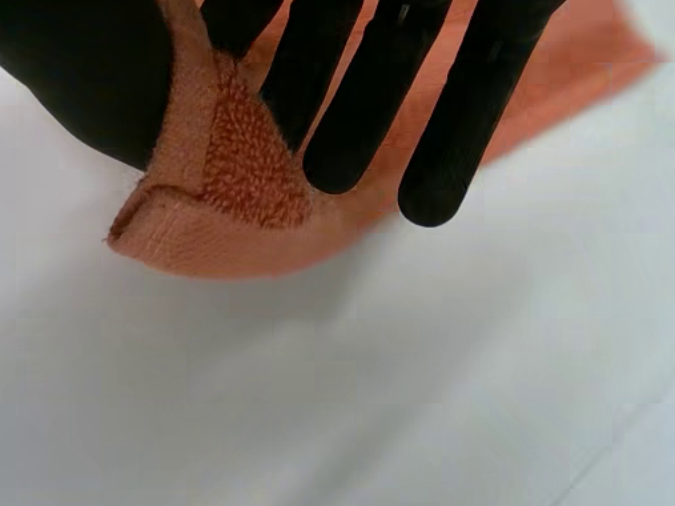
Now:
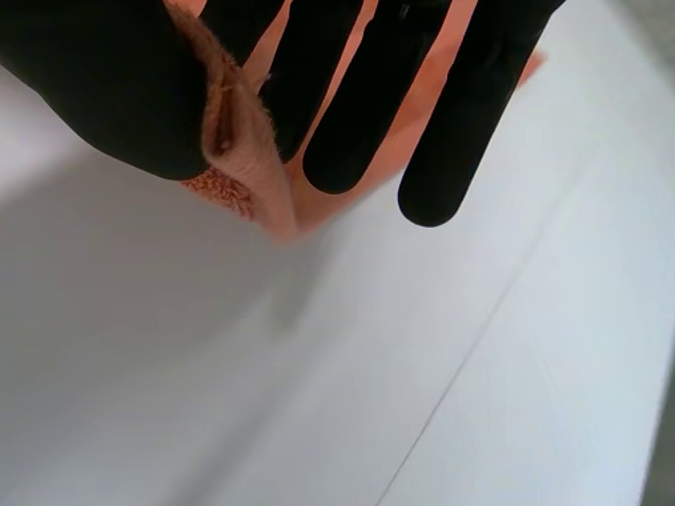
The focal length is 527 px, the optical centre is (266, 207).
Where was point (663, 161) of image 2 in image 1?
out of view
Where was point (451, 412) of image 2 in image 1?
[635, 445]
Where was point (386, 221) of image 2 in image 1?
[582, 259]
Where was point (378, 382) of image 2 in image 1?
[565, 404]
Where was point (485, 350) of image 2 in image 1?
[674, 394]
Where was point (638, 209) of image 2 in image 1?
out of view
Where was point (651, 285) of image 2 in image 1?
out of view
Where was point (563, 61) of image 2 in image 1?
out of view
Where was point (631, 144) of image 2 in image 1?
out of view
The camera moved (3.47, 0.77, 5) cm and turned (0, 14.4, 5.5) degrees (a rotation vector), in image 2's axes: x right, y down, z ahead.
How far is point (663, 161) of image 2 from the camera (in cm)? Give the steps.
Same point in image 1: out of view, so can't triangulate
Depth by eye ≈ 45.6 cm
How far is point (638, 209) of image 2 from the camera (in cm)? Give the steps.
Same point in image 1: out of view, so can't triangulate
Depth by eye ≈ 39.3 cm
